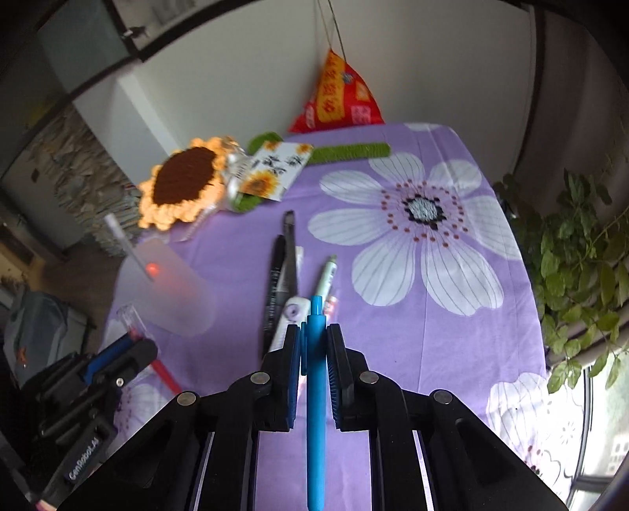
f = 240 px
Could you figure out which of the black marker at (x=274, y=287) and the sunflower card at (x=277, y=169) is farther away?
The sunflower card
So how far away from us is pixel (x=483, y=270) in this picture? Don't use digits.
One hundred ninety-nine millimetres
Need depth of the grey cutter at (x=290, y=252) from the camera. Don't use digits.
Two hundred fifty-one millimetres
Along the viewing direction, how far away is the green pen at (x=326, y=279)? Don't use digits.
Two hundred twenty-seven millimetres
Tell me the distance from the viewpoint to pixel (x=213, y=276). Don't use digits.
Two hundred eighty millimetres
Estimate the camera's range to the crochet sunflower at (x=183, y=183). Don't use digits.
Three hundred twelve millimetres
i need the depth for the green strip at (x=350, y=150)
Don't use digits.
Three hundred eleven millimetres
Which is nearer in depth, the red pouch at (x=338, y=98) or the blue pen at (x=317, y=397)?
The blue pen
